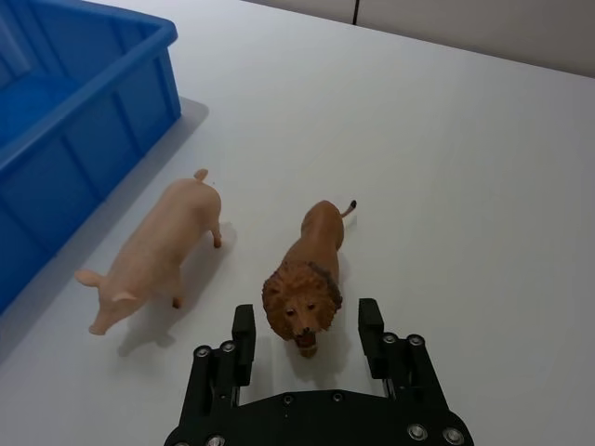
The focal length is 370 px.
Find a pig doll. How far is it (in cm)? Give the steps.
Location: (143, 271)
Opposite edges: (93, 322), (220, 203)
Span in pixels = sqrt((220 - 93)^2 + (322 - 203)^2) = 174 px
True span: about 8.5 cm
Distance = focal length * true span / span in pixels = 370 * 8.5 / 174 = 18.1 cm
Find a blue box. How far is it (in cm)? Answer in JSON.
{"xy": [89, 99], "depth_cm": 20.3}
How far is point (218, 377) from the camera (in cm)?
13.3
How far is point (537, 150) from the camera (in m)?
0.293
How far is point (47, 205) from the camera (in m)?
0.202
